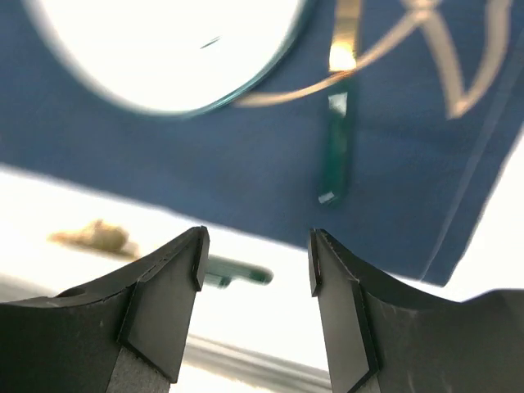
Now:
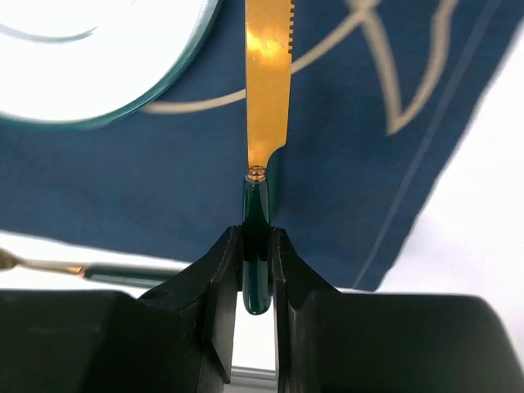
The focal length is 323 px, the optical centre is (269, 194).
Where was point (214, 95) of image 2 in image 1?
[297, 87]
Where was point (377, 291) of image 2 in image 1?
[447, 284]
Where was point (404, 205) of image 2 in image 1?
[471, 189]
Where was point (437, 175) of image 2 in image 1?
[504, 158]
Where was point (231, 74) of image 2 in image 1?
[311, 70]
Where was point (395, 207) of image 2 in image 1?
[461, 191]
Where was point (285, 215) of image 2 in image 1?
[354, 196]
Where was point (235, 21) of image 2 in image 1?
[316, 27]
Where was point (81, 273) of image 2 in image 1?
hidden
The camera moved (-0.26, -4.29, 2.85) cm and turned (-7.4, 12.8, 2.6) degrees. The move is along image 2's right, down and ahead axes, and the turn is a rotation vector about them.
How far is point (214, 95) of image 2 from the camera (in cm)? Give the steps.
In image 1: (297, 87)
Lens distortion: small
Corrected for the turn = (297, 87) rotated by (7.4, -12.8, -2.6) degrees = (218, 38)
Parallax in y = 38 - 95 = -57 px
Pixels from centre = 38 - 194 = -156 px
Depth = (focal length * move down - pixels from centre * move ahead) / parallax = (323 * (-4.29) - (-156) * 2.85) / (-57) = (-1385.67 - (-444.6)) / (-57) = -941.07 / (-57) = 16.5 cm
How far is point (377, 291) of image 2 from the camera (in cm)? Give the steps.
In image 1: (447, 284)
Lens distortion: small
Corrected for the turn = (447, 284) rotated by (7.4, -12.8, -2.6) degrees = (361, 229)
Parallax in y = 229 - 291 = -62 px
Pixels from centre = 229 - 194 = 35 px
Depth = (focal length * move down - pixels from centre * move ahead) / parallax = (323 * (-4.29) - 35 * 2.85) / (-62) = (-1385.67 - 99.75) / (-62) = -1485.42 / (-62) = 24.0 cm
